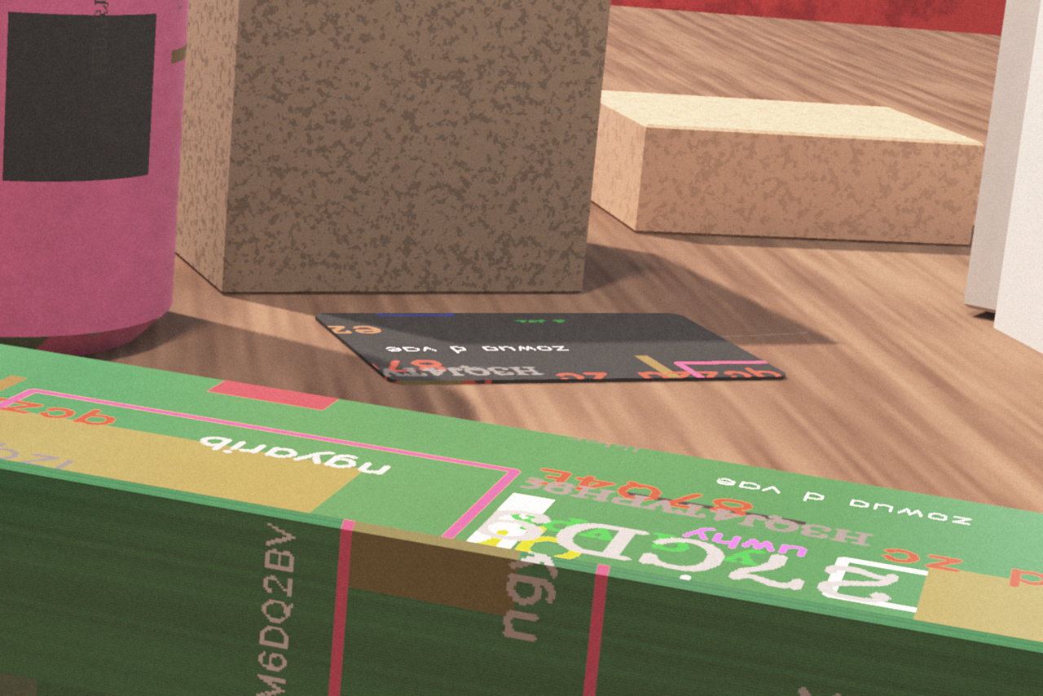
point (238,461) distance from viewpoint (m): 0.250
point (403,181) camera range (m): 0.493
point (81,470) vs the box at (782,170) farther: box at (782,170)
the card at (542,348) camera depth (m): 0.459
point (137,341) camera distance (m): 0.438
